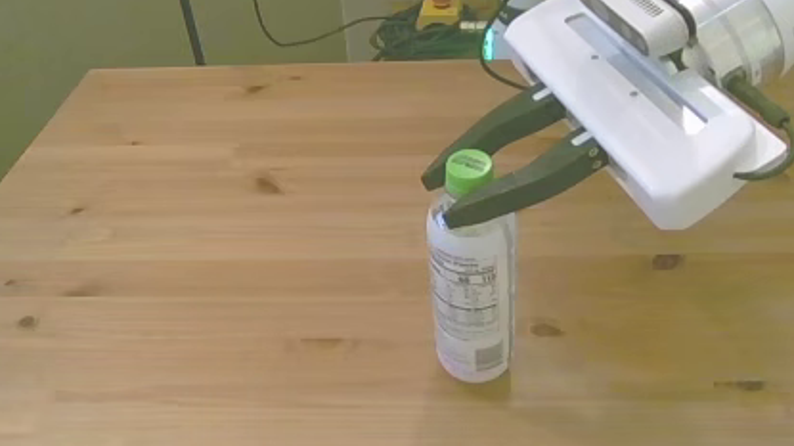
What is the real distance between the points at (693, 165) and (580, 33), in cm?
14.3
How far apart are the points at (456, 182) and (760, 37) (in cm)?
20.4
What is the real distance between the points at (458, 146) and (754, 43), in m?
0.19
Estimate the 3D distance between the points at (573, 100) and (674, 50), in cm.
6.7
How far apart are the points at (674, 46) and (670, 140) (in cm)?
6.8
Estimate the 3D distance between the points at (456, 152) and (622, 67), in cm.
11.8
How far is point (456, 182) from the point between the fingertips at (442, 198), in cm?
2.1
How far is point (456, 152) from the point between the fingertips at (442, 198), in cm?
3.1
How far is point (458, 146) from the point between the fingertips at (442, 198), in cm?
3.6
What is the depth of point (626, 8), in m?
0.49
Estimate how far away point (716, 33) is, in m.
0.44
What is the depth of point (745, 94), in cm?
43.3
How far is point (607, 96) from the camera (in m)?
0.46
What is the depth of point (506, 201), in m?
0.46
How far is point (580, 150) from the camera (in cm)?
44.3
